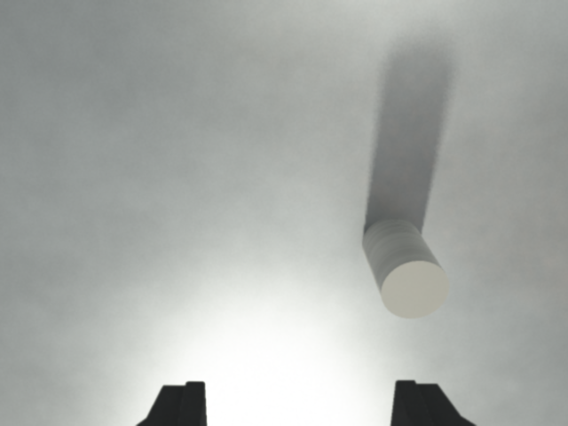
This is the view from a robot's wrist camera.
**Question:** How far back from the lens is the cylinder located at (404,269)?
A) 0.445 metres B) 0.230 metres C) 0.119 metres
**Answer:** B) 0.230 metres

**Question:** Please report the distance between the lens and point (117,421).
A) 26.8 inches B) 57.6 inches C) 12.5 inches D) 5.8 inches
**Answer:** C) 12.5 inches

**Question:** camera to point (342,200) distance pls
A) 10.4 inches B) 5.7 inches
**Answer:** A) 10.4 inches

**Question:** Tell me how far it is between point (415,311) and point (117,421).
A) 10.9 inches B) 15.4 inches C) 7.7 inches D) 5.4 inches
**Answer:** C) 7.7 inches

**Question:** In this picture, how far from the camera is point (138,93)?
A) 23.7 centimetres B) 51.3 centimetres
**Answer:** A) 23.7 centimetres

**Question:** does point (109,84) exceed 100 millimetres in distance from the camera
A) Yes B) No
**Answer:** A) Yes

